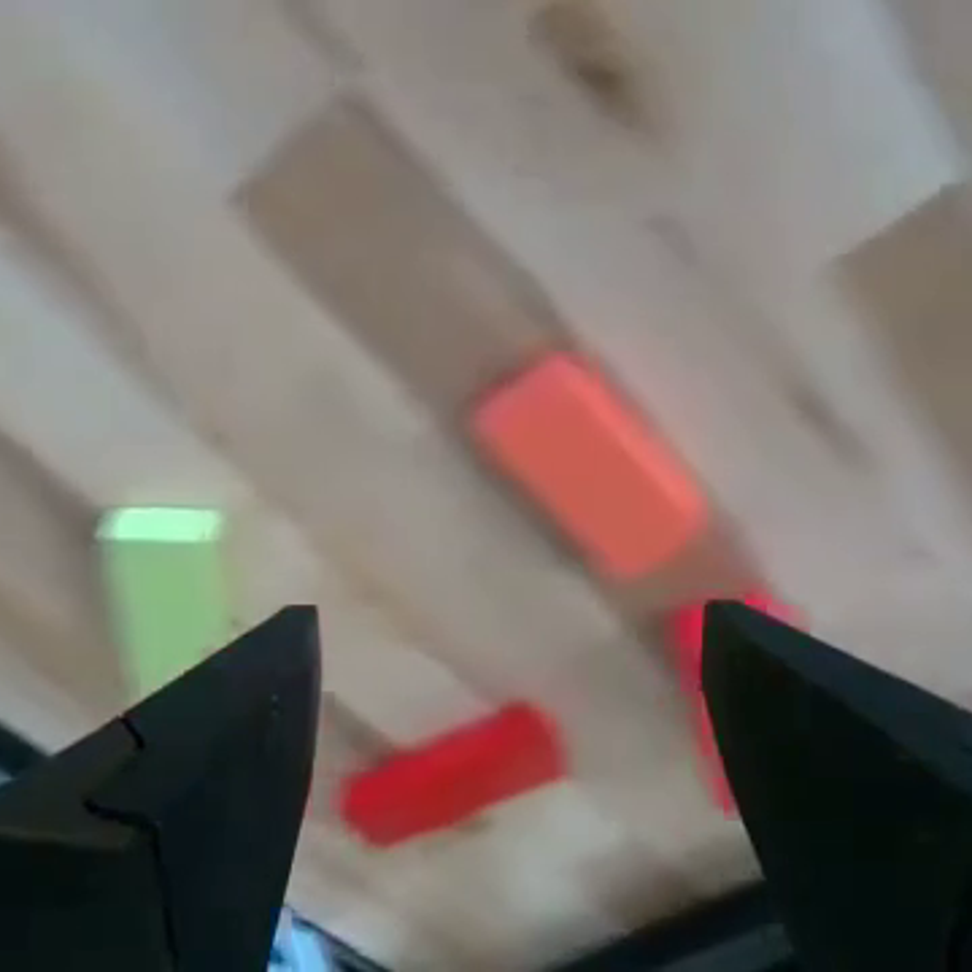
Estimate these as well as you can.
- To center the gripper on the green block located at [166, 579], go left or right?
- Left
- To center the gripper on the orange block located at [584, 468], go left or right?
- Right
- how far is the red block located at [449, 770] in front of gripper along the direction its pointing
Use m.
- 0.143 m
- How far to the side of the end effector does the red block located at [449, 770] lie in m?
- Left by 0.008 m
